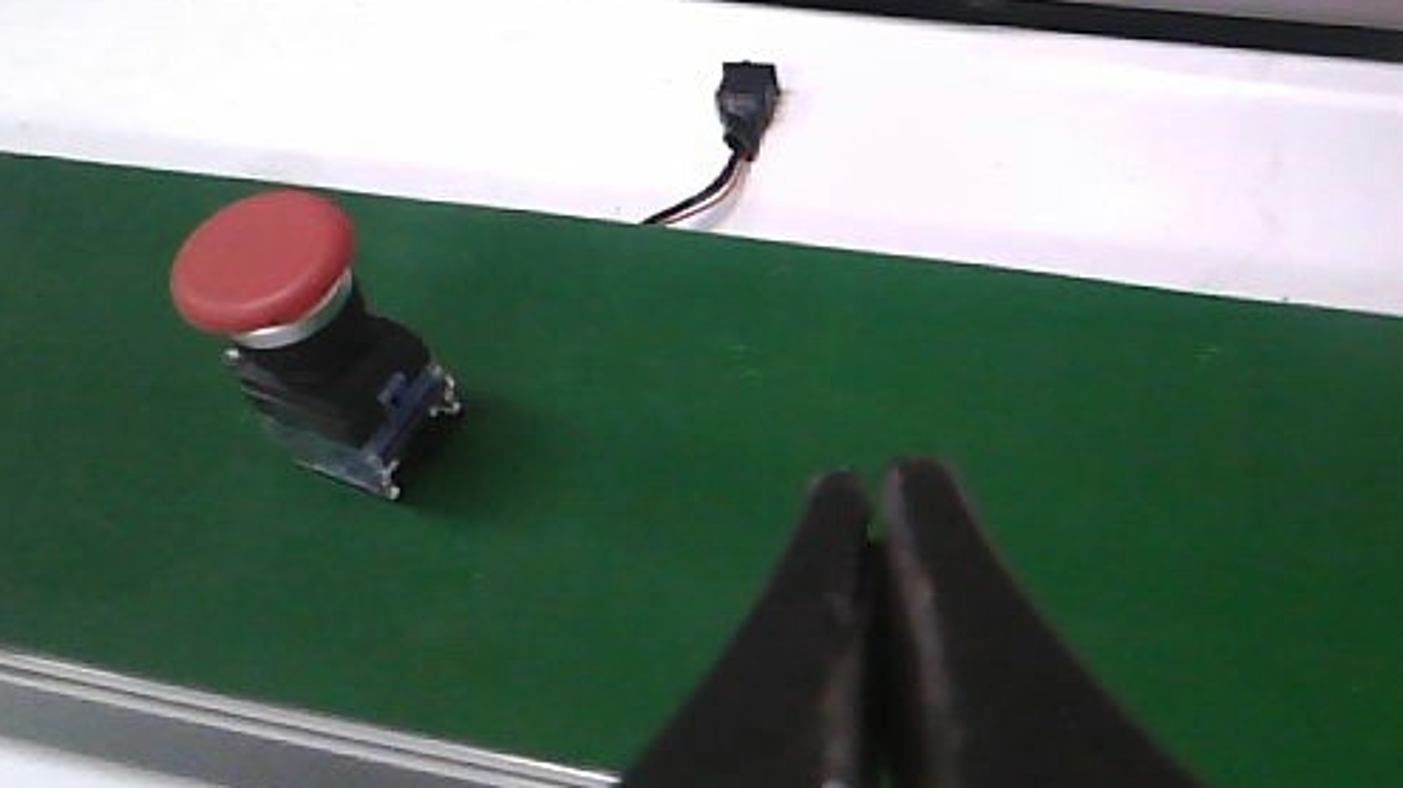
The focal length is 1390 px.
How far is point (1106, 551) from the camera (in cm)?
31.5
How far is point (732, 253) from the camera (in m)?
0.381
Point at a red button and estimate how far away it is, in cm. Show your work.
Location: (273, 250)
Edge pixels: (171, 280), (351, 241)
Size in pixels = sqrt((351 - 171)**2 + (280 - 241)**2) = 184 px
Physical size ~ 3.7 cm
Distance from the camera = focal length * physical size / size in pixels = 1390 * 3.7 / 184 = 28.0 cm
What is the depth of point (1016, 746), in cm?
7.3
